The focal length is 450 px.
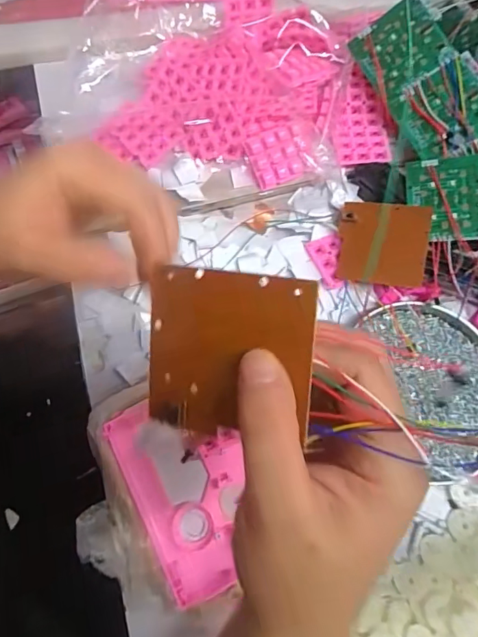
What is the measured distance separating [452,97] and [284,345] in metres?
0.34

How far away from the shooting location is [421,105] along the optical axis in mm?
401

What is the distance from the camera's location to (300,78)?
40.1 cm

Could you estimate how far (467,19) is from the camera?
0.41 m

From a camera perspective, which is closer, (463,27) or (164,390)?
(164,390)

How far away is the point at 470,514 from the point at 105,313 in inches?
13.16

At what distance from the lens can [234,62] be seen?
1.294 feet

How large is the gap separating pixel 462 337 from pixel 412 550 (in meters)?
0.17

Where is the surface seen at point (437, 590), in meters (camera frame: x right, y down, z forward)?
(0.139, 0.189, 0.375)

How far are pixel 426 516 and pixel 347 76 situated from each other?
1.277 feet

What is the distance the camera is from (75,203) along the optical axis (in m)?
0.20

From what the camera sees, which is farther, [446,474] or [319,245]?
[319,245]

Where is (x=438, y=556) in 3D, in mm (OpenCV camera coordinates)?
(144, 170, 384)

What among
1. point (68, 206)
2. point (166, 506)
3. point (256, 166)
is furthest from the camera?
point (256, 166)

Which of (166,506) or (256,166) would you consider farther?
(256,166)

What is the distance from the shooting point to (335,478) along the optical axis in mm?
180

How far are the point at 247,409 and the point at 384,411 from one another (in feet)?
0.16

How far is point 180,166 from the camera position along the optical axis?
0.40 meters

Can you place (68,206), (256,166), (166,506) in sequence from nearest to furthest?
(68,206) → (166,506) → (256,166)

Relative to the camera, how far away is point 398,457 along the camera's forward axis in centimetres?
17.2

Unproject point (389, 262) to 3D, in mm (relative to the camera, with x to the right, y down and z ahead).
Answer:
(124, -55, 398)

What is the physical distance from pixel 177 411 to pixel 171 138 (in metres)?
0.30

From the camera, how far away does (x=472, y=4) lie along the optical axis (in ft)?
1.34
